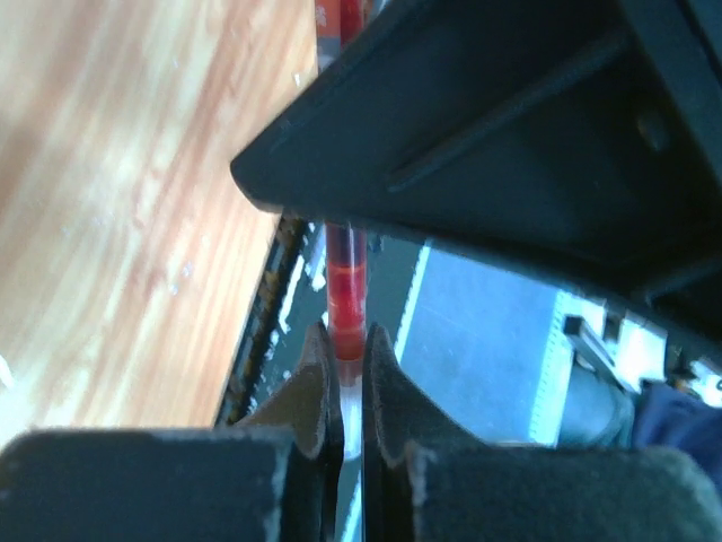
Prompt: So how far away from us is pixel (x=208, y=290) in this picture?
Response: The camera sees pixel (x=208, y=290) at a depth of 24.6 cm.

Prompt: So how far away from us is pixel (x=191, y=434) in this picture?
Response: The camera sees pixel (x=191, y=434) at a depth of 3.5 cm.

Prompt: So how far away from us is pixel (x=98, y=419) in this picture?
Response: The camera sees pixel (x=98, y=419) at a depth of 20.9 cm.

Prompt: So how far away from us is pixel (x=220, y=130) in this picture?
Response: The camera sees pixel (x=220, y=130) at a depth of 24.4 cm.

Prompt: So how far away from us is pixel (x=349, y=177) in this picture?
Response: The camera sees pixel (x=349, y=177) at a depth of 9.6 cm.

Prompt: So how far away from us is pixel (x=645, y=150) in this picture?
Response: The camera sees pixel (x=645, y=150) at a depth of 7.3 cm.

